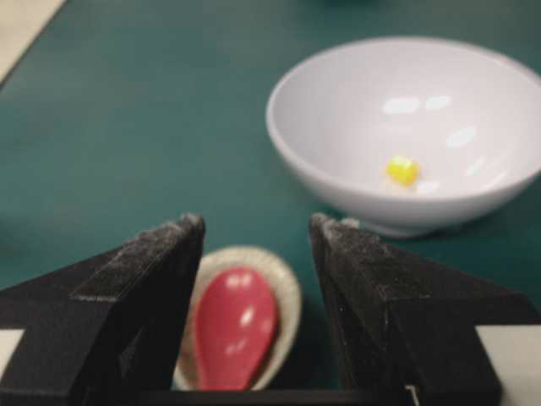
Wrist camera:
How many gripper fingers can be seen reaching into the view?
Two fingers
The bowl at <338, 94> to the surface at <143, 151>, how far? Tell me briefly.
approx 5.8 in
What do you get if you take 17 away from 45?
28
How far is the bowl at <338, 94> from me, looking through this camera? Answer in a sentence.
The camera is 14.1 in from the bowl at <338, 94>.
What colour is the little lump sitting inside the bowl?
The little lump is yellow.
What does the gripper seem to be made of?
Black plastic, it seems
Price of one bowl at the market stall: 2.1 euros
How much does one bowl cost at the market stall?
One bowl costs 2.1 euros.
